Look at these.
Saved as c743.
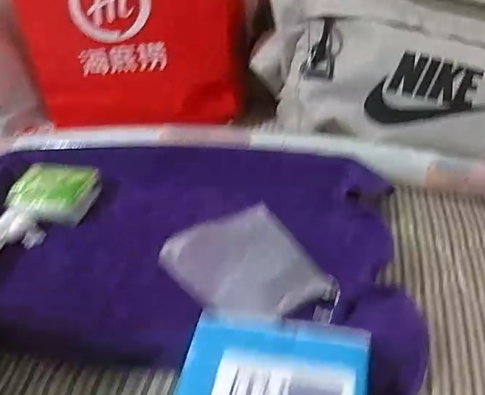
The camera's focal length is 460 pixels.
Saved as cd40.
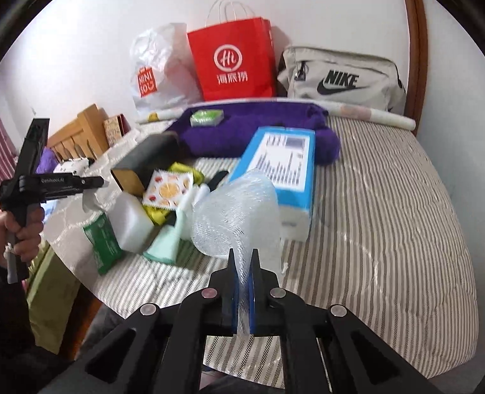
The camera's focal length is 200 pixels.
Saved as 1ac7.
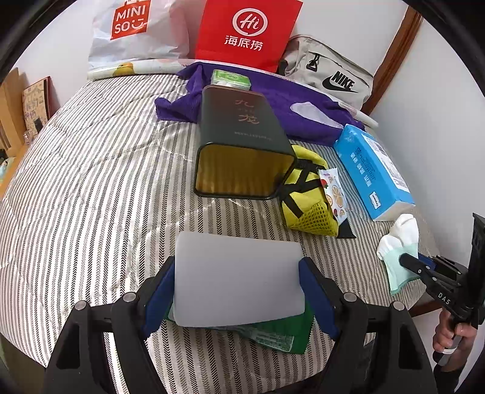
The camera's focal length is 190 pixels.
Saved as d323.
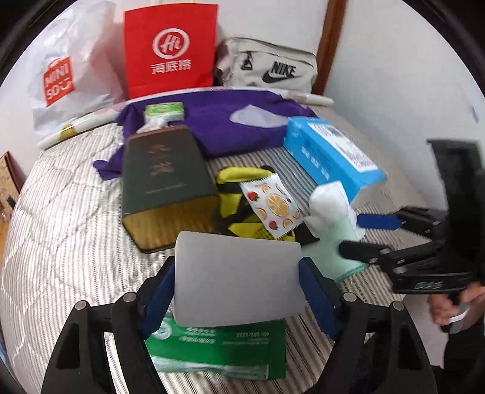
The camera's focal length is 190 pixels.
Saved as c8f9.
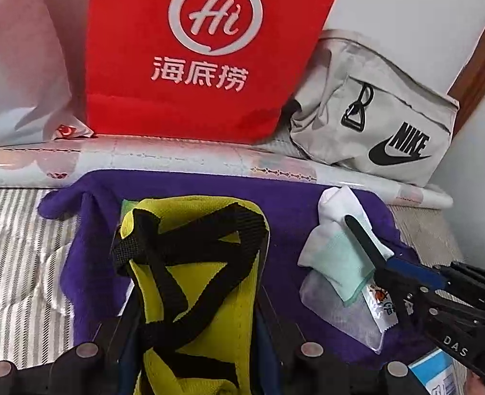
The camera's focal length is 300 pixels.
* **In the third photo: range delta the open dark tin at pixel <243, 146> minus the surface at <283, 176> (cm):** -3.4
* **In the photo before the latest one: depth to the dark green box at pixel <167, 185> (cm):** 13.3
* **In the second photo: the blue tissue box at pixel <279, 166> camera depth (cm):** 20.9
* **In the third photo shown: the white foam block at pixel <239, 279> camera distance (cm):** 9.9
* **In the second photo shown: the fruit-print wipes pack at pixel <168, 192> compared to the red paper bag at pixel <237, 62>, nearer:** fruit-print wipes pack
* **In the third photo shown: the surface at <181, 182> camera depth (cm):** 17.3
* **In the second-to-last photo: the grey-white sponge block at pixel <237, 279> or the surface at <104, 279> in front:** grey-white sponge block at pixel <237, 279>
